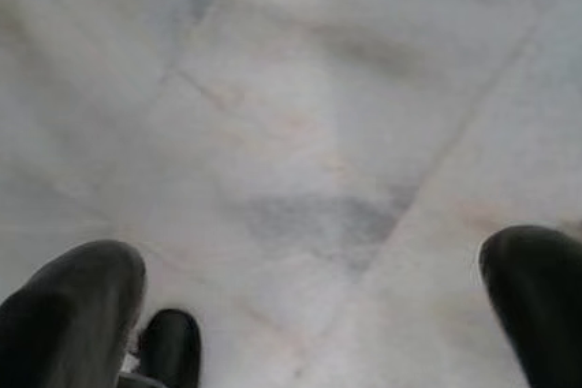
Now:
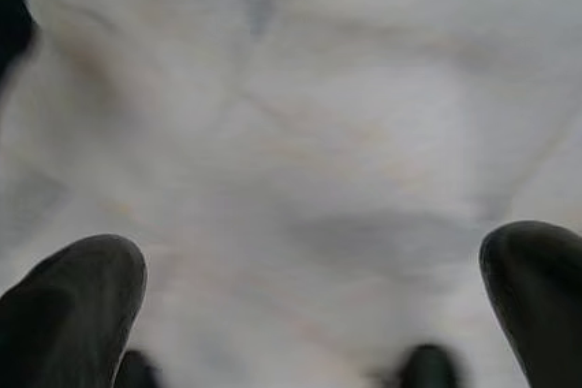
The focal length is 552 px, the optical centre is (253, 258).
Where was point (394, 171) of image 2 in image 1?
[320, 159]
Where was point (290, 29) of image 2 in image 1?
[228, 15]
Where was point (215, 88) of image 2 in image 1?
[146, 62]
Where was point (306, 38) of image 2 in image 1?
[244, 26]
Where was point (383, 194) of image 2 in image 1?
[310, 180]
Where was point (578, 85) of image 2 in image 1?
[472, 98]
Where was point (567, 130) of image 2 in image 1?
[462, 135]
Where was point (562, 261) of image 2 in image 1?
on the gripper
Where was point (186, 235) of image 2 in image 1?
[112, 209]
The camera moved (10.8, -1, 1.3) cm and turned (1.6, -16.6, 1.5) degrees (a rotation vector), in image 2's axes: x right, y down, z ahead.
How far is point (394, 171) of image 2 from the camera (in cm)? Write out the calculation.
Same point in image 1: (320, 159)
Lens distortion: small
With the camera's turn undone = (320, 159) rotated by (-1.6, 16.6, -1.5) degrees = (490, 163)
Parallax in x = 490 − 394 = 96 px
Pixels from centre = 490 − 253 = 237 px
Depth = (focal length × move right − pixels from centre × move ahead) ÷ parallax = (552 × 10.8 − 237 × 1.3) ÷ 96 = (5961.6 − 308.1) ÷ 96 = 5653.5 ÷ 96 = 58.9 cm
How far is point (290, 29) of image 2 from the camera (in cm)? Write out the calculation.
Same point in image 1: (228, 15)
Lens distortion: small
With the camera's turn undone = (228, 15) rotated by (-1.6, 16.6, -1.5) degrees = (384, 25)
Parallax in x = 384 − 290 = 94 px
Pixels from centre = 384 − 253 = 131 px
Depth = (focal length × move right − pixels from centre × move ahead) ÷ parallax = (552 × 10.8 − 131 × 1.3) ÷ 94 = (5961.6 − 170.3) ÷ 94 = 5791.3 ÷ 94 = 61.6 cm
